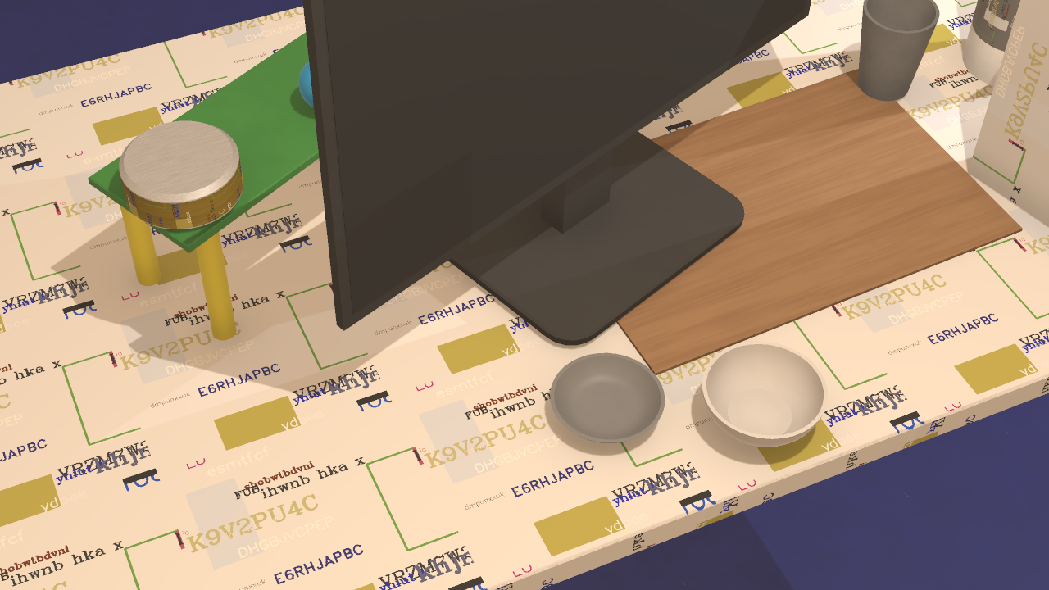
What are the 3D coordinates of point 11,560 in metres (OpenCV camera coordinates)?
(-0.352, 0.182, 1.098)

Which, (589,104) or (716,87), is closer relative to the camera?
(589,104)

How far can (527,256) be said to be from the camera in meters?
1.28

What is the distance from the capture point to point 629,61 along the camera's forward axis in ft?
3.95

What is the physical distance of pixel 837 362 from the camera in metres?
1.23

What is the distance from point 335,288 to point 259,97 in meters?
0.22

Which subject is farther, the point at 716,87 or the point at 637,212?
the point at 716,87

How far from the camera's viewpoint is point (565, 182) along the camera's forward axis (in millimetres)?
1256

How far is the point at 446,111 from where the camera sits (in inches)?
42.09

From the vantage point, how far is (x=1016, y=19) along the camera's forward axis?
125.1cm

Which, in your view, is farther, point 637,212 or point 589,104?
point 637,212

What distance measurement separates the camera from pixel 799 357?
3.904 ft

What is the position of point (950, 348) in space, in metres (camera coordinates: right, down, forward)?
(0.330, 0.042, 1.241)

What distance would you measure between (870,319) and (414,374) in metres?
0.36

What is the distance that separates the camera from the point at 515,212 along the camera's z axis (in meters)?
1.21

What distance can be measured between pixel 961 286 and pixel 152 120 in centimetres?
70.2

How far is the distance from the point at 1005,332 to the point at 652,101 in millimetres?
330
